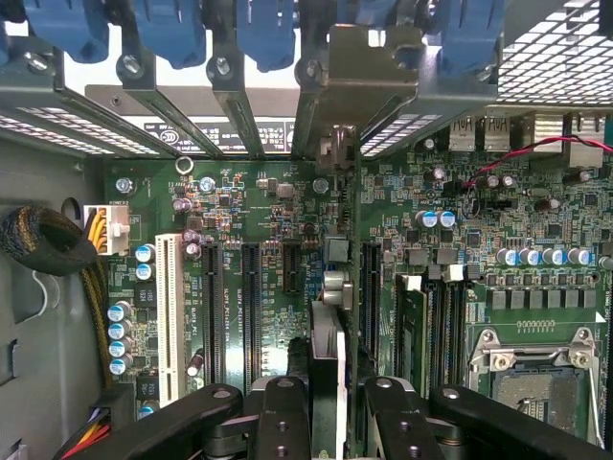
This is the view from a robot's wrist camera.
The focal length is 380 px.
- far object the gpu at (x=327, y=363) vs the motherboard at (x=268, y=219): The motherboard.
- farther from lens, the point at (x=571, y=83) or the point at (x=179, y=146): The point at (x=179, y=146).
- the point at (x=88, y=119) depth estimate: 11.2 centimetres.
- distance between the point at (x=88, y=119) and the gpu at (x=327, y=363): 10.3 centimetres.
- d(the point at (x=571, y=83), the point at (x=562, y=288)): 11.9 centimetres.
